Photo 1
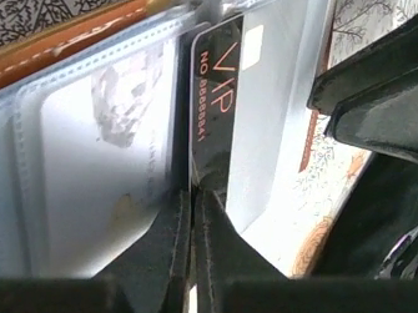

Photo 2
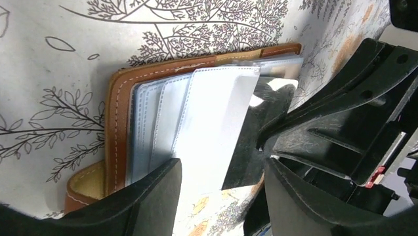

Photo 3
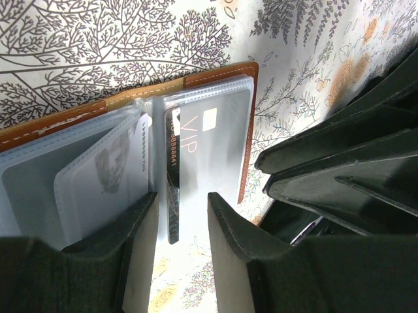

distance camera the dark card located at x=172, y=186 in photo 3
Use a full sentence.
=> By my estimate, the dark card located at x=172, y=186 in photo 3 is 5.7 inches from the camera.
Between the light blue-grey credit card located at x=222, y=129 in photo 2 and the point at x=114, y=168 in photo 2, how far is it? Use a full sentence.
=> The 3D distance between the point at x=114, y=168 in photo 2 and the light blue-grey credit card located at x=222, y=129 in photo 2 comes to 2.5 inches.
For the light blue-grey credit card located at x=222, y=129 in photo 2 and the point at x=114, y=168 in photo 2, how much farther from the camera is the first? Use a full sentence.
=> The depth offset of the light blue-grey credit card located at x=222, y=129 in photo 2 relative to the point at x=114, y=168 in photo 2 is 1.6 inches.
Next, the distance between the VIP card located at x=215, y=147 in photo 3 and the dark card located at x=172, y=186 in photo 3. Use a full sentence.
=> A straight line from the VIP card located at x=215, y=147 in photo 3 to the dark card located at x=172, y=186 in photo 3 would be 1.3 inches long.
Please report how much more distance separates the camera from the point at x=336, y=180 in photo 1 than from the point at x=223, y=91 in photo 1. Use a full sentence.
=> How much farther the point at x=336, y=180 in photo 1 is than the point at x=223, y=91 in photo 1 from the camera: 5.4 inches.
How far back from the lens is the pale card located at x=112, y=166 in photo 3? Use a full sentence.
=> The pale card located at x=112, y=166 in photo 3 sits 4.2 inches from the camera.
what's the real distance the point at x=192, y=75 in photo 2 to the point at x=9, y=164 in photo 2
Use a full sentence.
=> The distance from the point at x=192, y=75 in photo 2 to the point at x=9, y=164 in photo 2 is 2.9 inches.
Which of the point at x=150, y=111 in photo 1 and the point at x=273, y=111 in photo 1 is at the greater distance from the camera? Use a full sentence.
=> Of the point at x=150, y=111 in photo 1 and the point at x=273, y=111 in photo 1, the one with the larger depth is the point at x=273, y=111 in photo 1.
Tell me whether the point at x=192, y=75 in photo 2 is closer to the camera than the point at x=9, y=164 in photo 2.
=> No
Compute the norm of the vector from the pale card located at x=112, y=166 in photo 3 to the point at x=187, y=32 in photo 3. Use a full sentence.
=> The straight-line distance between the pale card located at x=112, y=166 in photo 3 and the point at x=187, y=32 in photo 3 is 2.7 inches.
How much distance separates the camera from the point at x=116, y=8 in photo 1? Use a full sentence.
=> The z-distance from the camera to the point at x=116, y=8 in photo 1 is 4.7 inches.
